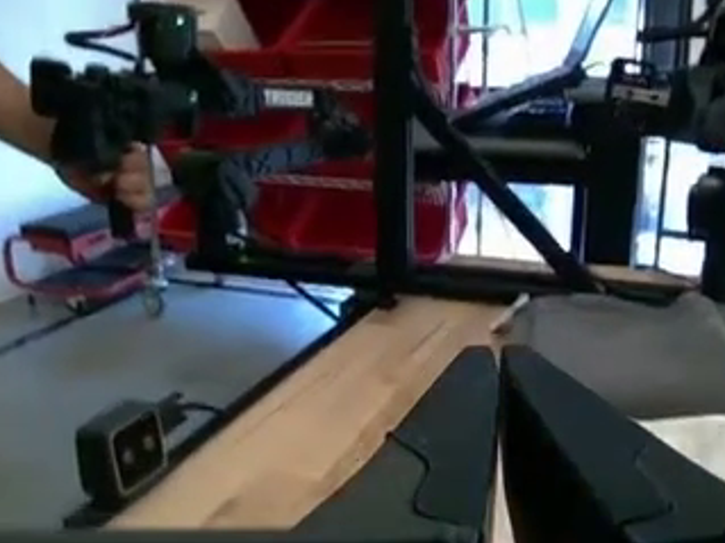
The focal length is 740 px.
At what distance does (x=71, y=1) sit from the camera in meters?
3.392

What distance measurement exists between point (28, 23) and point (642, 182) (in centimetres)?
299.5

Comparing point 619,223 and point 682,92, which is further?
point 619,223

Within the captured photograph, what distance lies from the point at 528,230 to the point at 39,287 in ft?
9.766

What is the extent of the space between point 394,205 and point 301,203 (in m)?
1.872

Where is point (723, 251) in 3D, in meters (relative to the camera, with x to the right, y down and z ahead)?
(0.362, -0.020, 0.703)

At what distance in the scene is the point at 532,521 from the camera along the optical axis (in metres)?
0.083

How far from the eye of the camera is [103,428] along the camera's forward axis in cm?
45.7

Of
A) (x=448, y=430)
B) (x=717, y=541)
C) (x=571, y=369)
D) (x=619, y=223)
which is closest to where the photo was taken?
(x=717, y=541)

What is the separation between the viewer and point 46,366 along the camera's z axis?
2.589 metres

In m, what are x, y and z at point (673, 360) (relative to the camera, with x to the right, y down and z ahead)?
(0.259, 0.074, 0.590)

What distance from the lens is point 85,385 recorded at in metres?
2.453

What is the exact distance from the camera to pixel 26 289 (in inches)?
130.34

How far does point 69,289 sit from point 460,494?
346.3 cm

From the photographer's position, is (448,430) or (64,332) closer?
(448,430)

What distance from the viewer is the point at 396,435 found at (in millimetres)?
75

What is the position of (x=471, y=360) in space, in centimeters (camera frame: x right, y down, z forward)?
(1.4, 1.2, 9.5)

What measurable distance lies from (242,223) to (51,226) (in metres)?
2.544

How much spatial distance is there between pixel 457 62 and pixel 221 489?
2345 mm

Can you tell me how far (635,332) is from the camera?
2.120 ft

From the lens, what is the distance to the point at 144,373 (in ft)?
8.243

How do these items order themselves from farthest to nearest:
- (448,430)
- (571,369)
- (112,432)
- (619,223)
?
(619,223) → (571,369) → (112,432) → (448,430)

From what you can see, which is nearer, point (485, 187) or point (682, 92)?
point (682, 92)
